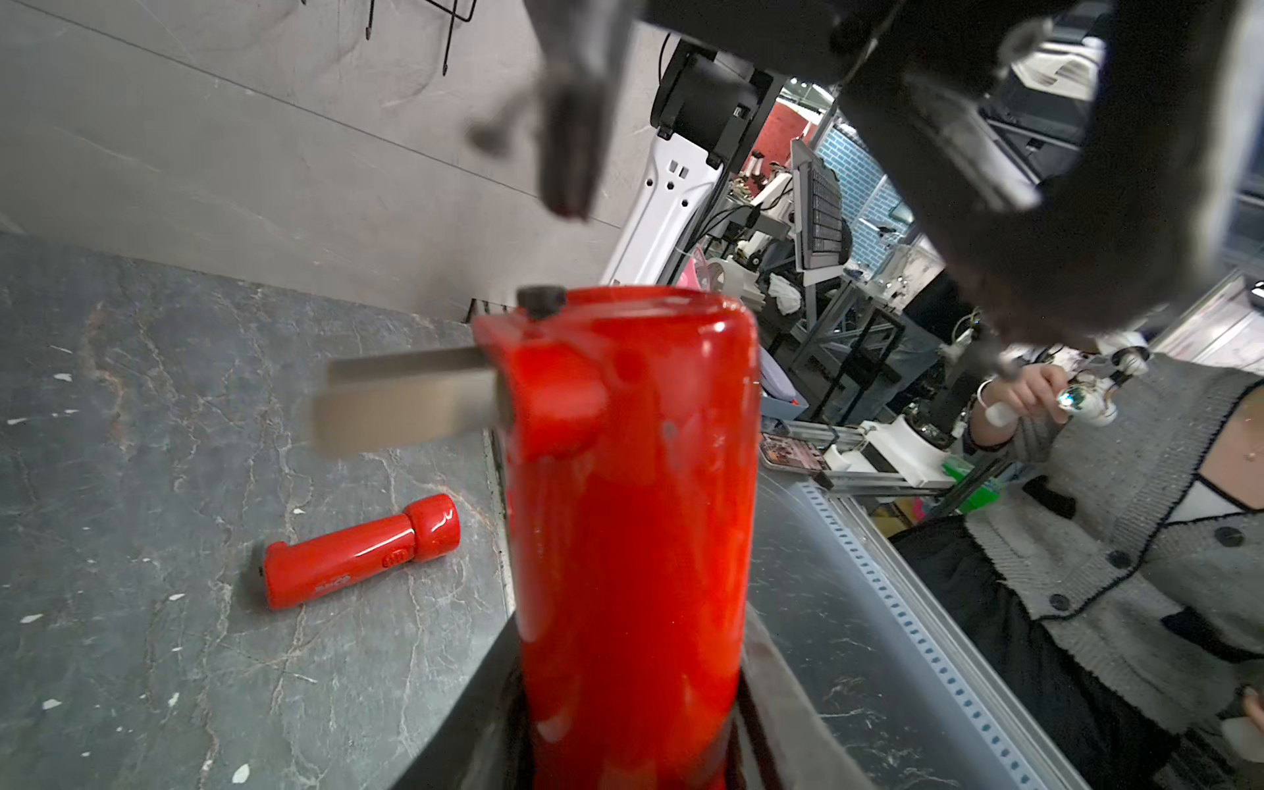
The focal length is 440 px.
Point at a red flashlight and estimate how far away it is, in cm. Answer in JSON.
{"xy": [318, 566], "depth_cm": 29.7}
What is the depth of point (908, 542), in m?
0.781
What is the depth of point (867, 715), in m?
0.429
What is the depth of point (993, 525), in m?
0.750
